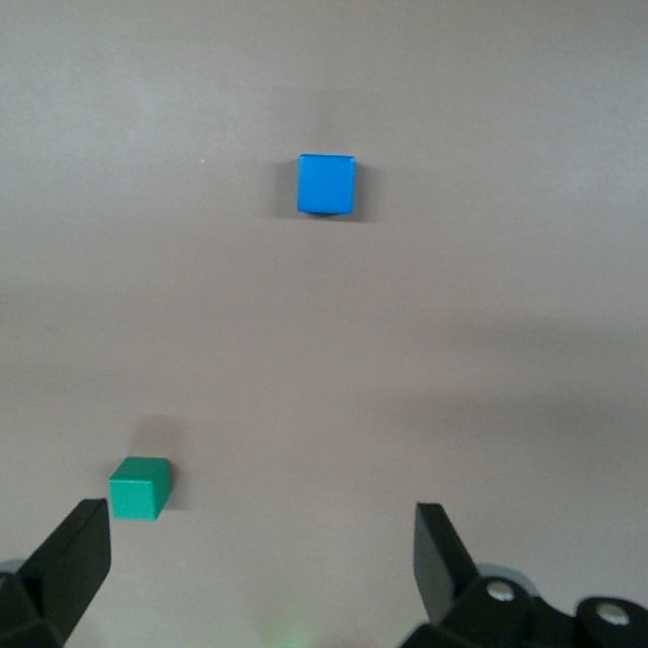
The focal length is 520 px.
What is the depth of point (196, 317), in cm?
54.9
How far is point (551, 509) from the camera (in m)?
0.572
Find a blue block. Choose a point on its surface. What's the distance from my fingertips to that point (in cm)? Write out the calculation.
Where the fingertips would meet: pixel (267, 516), depth ≈ 16.4 cm
Blue block: pixel (327, 176), depth ≈ 45.5 cm
Forward = object depth − fingertip depth = 45.5 − 16.4 = 29.1 cm
Right of the fingertips ≈ 3.3 cm
Down from the fingertips ≈ -19.0 cm
Total distance = √(forward² + right² + down²) = √(29.1² + 3.3² + (-19.0)²) = 34.9 cm
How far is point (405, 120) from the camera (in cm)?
48.8
